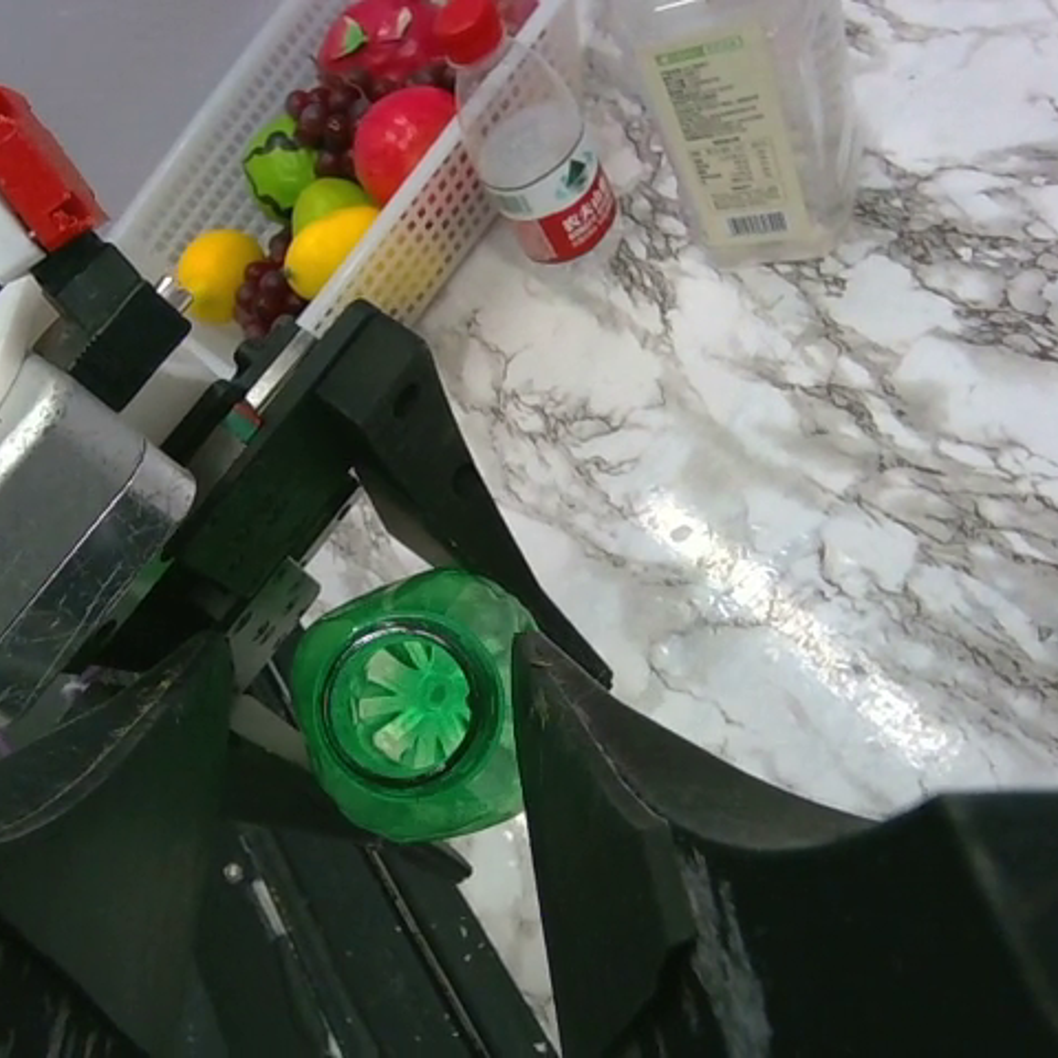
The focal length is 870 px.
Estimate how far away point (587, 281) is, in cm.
53.8
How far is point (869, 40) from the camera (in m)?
0.496
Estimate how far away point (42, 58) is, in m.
0.612
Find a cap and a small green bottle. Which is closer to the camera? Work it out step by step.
Cap: at (470, 31), depth ≈ 41.1 cm
Small green bottle: at (402, 677), depth ≈ 16.6 cm
Depths: 16.6 < 41.1
Answer: small green bottle
